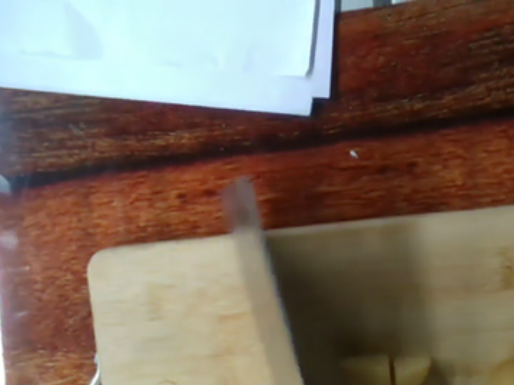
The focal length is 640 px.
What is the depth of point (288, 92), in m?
0.321
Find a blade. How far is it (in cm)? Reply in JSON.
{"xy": [269, 322], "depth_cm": 31.5}
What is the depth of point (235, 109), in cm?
32.6
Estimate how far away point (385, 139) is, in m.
0.323
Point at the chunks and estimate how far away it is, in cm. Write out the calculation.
Pixel: (387, 375)
Edge pixels: (347, 377), (425, 377)
Span in pixels = 425 − 347 = 78 px
True span ≈ 3.8 cm
Distance from the camera = focal length × true span / span in pixels = 640 × 3.8 / 78 = 31.2 cm
